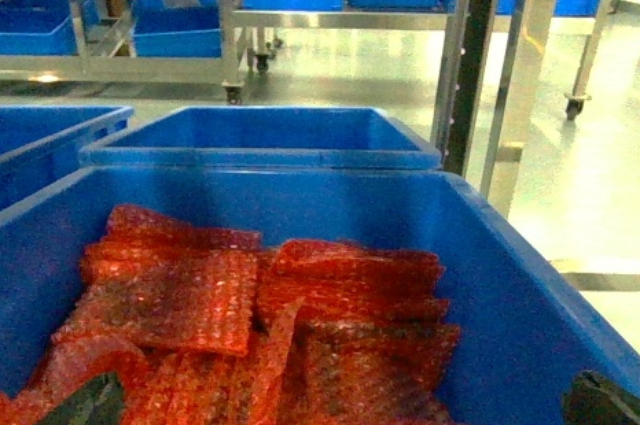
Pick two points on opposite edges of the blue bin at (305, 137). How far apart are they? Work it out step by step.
Actual span ≈ 35.6 cm
Endpoints: (107, 137), (420, 137)
Span in the image = 420 − 107 = 313 px
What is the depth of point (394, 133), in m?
0.730
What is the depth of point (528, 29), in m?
0.692
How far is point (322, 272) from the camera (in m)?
0.438
